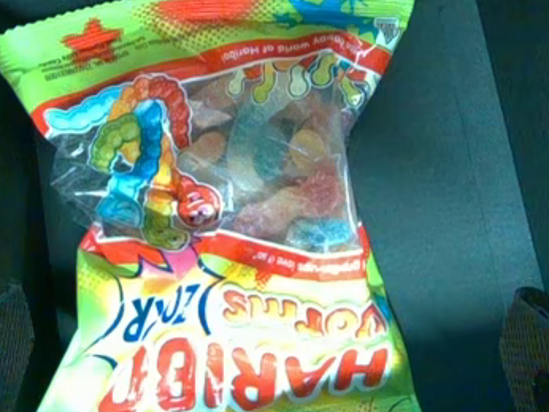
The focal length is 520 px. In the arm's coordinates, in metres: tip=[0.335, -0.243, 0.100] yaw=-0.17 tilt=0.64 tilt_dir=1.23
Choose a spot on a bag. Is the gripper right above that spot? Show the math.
Bag: at (267, 354)
Where the gripper would land: (231, 273)
Error right in the picture ≈ 0.011 m
Error up in the picture ≈ -0.024 m
Picture right, in the arm's axes = (cos(yaw), sin(yaw)) = (cos(-0.17), sin(-0.17)) = (0.986, -0.169)
Picture up, in the arm's axes = (-sin(yaw), cos(yaw)) = (0.169, 0.986)
Move = error right · picture right + error up · picture up = 0.011 · (0.986, -0.169) + (-0.024) · (0.169, 0.986) = (0.007, -0.026) m
New position = tip + move = (0.335, -0.243) + (0.007, -0.026) = (0.342, -0.269) m
Length of the move = √(0.007² + (-0.026)²) = 0.027 m
Lined up (within 0.02 m)? 0.027 ≥ 0.02, so no
